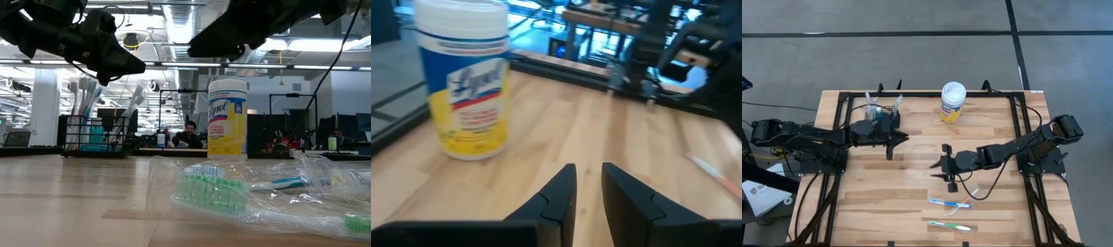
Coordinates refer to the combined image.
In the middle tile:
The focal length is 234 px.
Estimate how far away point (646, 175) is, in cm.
38.4
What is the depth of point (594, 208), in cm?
31.4
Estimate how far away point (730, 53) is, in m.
0.197
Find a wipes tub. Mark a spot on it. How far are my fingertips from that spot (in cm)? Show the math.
Where the fingertips would meet: at (591, 172), depth ≈ 11.0 cm
Wipes tub: at (468, 86), depth ≈ 28.1 cm
Ahead = object depth - fingertip depth = 28.1 - 11.0 = 17.1 cm
Right of the fingertips ≈ -13.2 cm
Down from the fingertips ≈ -7.4 cm
Distance = √(ahead² + right² + down²) = √(17.1² + (-13.2)² + (-7.4)²) = 22.8 cm
